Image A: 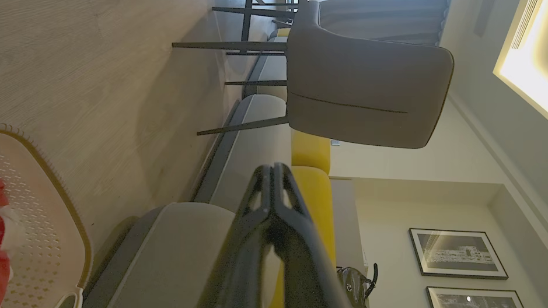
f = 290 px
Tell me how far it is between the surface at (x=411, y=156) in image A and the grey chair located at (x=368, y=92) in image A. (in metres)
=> 2.36 meters.
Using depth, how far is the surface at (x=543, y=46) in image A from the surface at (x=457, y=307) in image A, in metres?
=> 2.41 meters.
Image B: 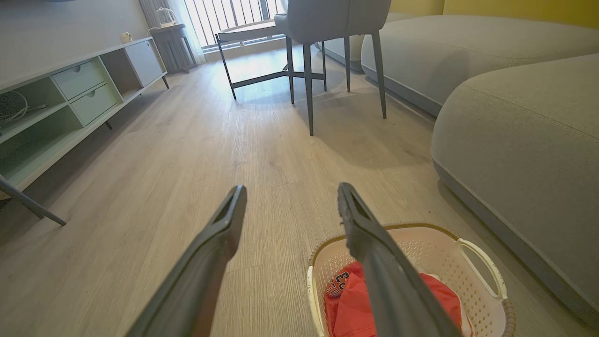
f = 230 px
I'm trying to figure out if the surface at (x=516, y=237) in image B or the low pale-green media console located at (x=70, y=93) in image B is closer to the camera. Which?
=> The surface at (x=516, y=237) in image B.
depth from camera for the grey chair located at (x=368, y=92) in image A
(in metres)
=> 0.96 meters.
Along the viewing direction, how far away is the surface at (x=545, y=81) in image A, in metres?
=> 2.38 meters.
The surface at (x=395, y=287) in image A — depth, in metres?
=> 2.44 meters.
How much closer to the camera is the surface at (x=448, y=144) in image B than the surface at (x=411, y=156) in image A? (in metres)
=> 2.40 meters.
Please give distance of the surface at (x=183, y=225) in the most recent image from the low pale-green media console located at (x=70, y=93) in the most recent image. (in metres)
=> 1.10 meters.
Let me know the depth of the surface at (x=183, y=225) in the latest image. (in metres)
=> 0.79 meters.
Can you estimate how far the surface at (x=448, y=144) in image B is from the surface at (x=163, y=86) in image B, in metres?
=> 2.80 meters.
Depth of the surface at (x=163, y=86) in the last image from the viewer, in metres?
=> 2.51 meters.
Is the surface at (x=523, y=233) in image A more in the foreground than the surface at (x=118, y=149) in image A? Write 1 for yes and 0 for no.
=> 0
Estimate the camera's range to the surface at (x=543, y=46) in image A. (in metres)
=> 2.38 meters.
